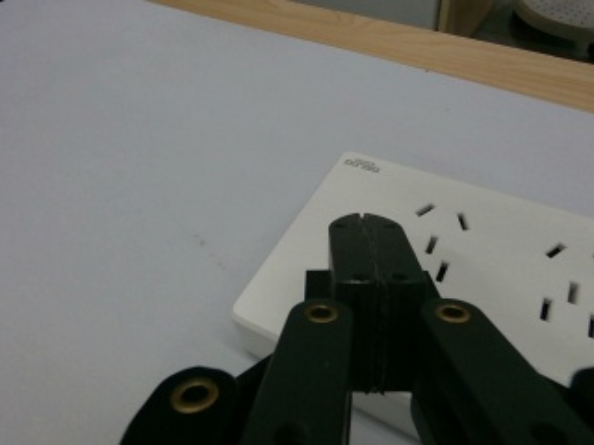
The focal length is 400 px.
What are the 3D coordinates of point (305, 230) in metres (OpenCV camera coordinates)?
(0.003, 0.003, 0.142)

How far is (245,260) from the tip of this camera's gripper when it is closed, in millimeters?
69

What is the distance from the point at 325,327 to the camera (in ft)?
0.222

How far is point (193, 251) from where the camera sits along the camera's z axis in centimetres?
17.5

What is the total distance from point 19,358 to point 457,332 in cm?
15.7

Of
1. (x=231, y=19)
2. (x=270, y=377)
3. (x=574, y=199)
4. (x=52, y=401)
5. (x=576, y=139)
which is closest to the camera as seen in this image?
(x=270, y=377)

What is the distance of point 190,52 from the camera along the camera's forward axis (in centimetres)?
29.7

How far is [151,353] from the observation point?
0.481 ft

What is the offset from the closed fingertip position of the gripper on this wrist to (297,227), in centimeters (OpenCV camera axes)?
(-1.6, -0.5, 3.3)

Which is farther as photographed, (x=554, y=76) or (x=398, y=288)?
(x=554, y=76)

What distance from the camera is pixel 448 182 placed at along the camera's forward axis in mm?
148

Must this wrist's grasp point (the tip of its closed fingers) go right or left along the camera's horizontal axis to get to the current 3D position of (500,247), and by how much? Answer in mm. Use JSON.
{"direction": "right", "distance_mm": 49}

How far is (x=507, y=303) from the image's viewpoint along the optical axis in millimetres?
114

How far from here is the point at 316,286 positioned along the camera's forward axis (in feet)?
0.292

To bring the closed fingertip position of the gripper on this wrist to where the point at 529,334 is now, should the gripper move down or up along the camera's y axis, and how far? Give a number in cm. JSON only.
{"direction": "down", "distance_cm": 2.5}

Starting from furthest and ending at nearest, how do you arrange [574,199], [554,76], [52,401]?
1. [554,76]
2. [574,199]
3. [52,401]

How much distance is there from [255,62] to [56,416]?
0.751ft

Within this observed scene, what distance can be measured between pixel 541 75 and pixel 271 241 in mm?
231

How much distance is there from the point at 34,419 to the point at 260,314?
83 millimetres

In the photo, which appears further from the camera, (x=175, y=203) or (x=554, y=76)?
(x=554, y=76)

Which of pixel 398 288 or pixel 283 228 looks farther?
pixel 283 228

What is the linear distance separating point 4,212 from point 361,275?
20.1 cm

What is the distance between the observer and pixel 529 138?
7.70 inches

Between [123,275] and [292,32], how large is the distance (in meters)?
0.264

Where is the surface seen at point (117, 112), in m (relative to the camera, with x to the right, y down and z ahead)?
(-0.109, -0.068, 0.255)

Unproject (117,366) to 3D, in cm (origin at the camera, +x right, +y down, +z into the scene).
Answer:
(-6.2, 5.0, 14.5)

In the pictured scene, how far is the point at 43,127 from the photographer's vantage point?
25.3 centimetres
